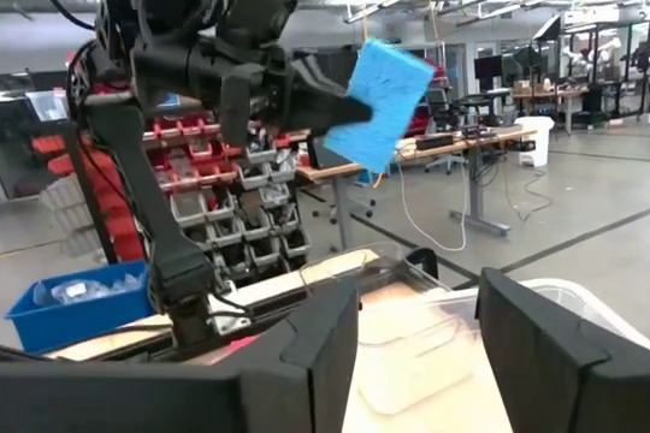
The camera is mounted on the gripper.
vertical offset of the blue sponge from the tool axis in the end effector's frame? -> Jog 2.0 inches up.
how far ahead of the gripper tips is the blue sponge along its axis -> Close to 10.1 inches.
